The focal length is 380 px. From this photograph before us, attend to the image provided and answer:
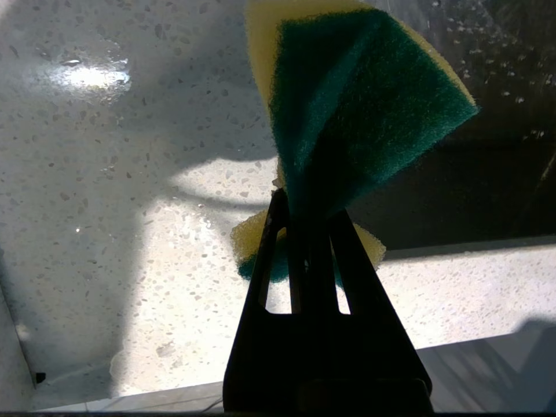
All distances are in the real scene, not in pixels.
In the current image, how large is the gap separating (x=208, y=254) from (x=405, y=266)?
13.9cm

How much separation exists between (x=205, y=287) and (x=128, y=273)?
4.7cm

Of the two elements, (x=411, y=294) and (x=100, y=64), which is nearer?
(x=100, y=64)

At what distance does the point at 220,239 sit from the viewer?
8.76 inches

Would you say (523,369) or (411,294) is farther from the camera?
(523,369)

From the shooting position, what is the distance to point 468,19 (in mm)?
414

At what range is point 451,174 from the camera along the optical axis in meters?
0.409

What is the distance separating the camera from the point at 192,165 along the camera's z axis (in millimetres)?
198

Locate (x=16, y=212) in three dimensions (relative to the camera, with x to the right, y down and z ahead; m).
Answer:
(-0.131, 0.002, 0.186)

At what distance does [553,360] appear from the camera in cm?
57.9

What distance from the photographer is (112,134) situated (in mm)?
181

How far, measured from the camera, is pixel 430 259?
0.894ft

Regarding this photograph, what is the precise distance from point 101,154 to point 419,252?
218 mm

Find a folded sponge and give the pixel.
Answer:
[357, 98]

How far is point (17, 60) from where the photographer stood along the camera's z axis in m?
0.158

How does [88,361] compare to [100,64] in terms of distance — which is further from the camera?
[88,361]

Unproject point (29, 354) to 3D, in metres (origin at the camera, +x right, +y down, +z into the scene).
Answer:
(-0.153, 0.090, 0.226)

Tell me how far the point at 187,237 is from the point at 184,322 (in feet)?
0.212
